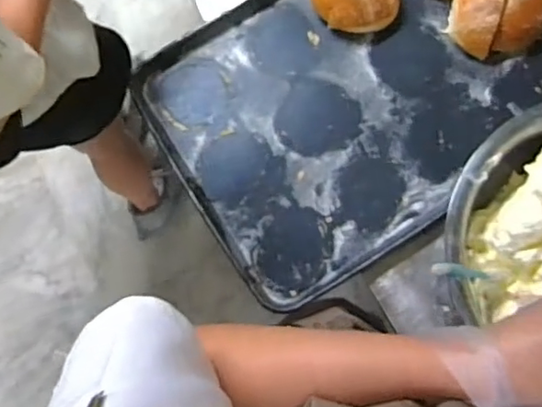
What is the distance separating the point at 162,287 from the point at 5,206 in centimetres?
52.9

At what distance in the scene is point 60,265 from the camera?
1.697 meters

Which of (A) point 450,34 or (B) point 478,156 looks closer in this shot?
(B) point 478,156

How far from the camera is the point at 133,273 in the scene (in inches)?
64.24

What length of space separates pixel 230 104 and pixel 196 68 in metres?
0.072

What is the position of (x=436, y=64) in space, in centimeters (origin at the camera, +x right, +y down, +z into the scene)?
(23.9, -19.9, 80.5)

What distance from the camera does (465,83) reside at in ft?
2.637

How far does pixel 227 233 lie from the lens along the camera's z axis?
2.575ft

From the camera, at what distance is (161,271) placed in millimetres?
1622

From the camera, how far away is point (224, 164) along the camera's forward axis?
0.798 meters

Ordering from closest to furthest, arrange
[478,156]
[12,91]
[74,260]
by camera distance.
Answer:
[12,91], [478,156], [74,260]

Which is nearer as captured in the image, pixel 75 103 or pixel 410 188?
pixel 410 188

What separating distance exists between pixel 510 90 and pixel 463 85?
66 mm

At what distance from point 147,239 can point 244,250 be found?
89.3 cm

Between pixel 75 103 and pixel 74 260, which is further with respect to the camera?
pixel 74 260

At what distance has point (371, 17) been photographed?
0.784 meters

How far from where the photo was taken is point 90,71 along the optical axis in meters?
0.813

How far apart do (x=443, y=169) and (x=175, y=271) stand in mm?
1002

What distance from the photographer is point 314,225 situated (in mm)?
779

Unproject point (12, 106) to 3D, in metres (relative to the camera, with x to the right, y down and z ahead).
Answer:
(-0.227, -0.087, 0.533)

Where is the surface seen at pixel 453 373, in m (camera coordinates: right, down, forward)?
(0.122, 0.113, 0.381)

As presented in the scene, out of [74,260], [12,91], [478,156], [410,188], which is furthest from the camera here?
[74,260]

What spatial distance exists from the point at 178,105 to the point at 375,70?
28.5 cm
